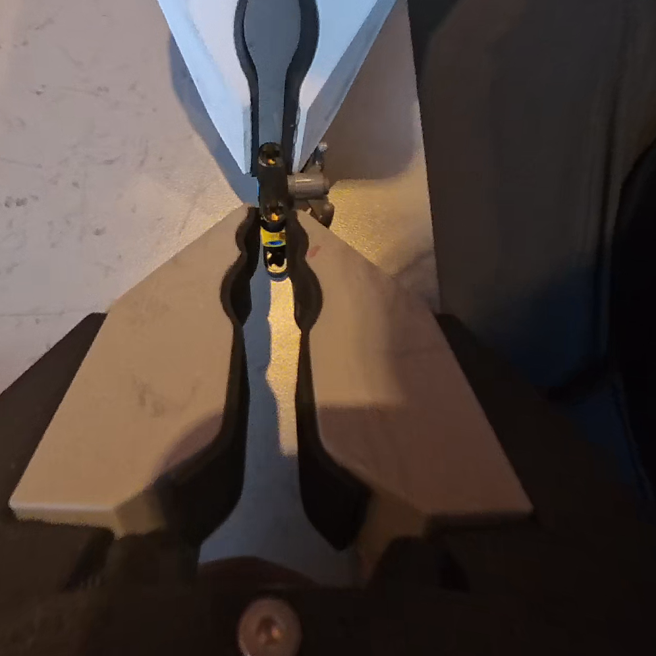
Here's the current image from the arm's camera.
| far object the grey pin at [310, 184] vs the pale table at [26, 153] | The pale table. |
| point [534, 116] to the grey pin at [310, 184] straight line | 179 millimetres. |
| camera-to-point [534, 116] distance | 266 millimetres. |
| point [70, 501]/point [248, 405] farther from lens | Point [248, 405]. |
